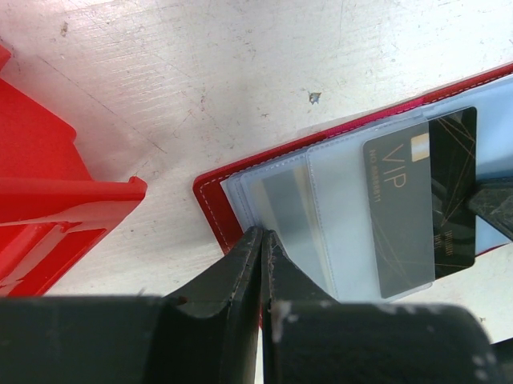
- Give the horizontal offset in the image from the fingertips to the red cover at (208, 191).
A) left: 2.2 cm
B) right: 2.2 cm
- A
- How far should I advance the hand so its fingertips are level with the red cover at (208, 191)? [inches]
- 0.4 in
